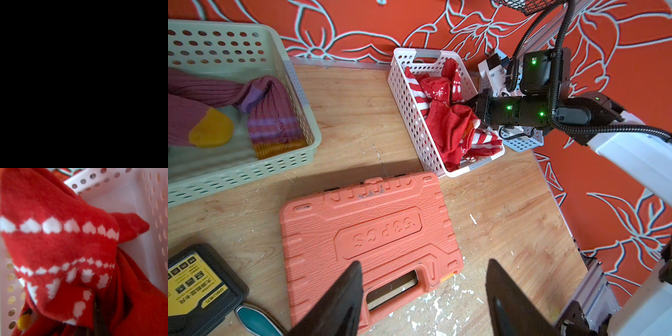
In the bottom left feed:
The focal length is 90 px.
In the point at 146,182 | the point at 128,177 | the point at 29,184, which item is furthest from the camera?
the point at 128,177

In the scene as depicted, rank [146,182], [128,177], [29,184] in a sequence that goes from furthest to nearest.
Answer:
1. [128,177]
2. [146,182]
3. [29,184]

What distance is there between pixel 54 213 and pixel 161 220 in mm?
98

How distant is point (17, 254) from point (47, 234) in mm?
17

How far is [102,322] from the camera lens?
0.066 meters

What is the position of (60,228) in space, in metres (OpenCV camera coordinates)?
(-0.012, -0.012, 0.052)

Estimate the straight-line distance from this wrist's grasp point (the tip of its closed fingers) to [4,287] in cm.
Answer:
12.4

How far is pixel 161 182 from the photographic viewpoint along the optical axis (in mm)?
70

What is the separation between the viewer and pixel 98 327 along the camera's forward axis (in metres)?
0.062

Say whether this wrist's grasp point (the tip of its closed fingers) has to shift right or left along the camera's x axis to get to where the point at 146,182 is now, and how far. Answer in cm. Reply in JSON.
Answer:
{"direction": "right", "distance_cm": 6.2}

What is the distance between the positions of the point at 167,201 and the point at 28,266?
10.5cm

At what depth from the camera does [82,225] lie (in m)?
0.059

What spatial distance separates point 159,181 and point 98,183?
3.37 inches

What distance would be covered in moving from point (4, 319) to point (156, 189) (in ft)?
0.719

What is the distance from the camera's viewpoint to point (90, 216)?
0.061 meters

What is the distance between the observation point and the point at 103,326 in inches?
2.46

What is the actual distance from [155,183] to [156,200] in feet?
0.044

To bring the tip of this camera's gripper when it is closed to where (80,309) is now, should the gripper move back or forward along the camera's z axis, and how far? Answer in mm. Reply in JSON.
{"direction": "back", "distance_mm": 34}

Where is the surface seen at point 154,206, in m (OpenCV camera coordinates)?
(0.073, -0.044, 0.090)

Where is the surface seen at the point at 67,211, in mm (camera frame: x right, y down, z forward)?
(-9, -21, 54)

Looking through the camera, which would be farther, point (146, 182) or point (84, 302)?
point (146, 182)

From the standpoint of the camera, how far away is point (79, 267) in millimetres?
68

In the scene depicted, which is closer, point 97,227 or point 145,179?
point 97,227

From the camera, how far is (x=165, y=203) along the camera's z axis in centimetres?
7.1

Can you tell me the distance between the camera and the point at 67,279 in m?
0.064

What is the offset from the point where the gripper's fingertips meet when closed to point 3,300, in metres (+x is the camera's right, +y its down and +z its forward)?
(-0.114, 0.010, 0.038)
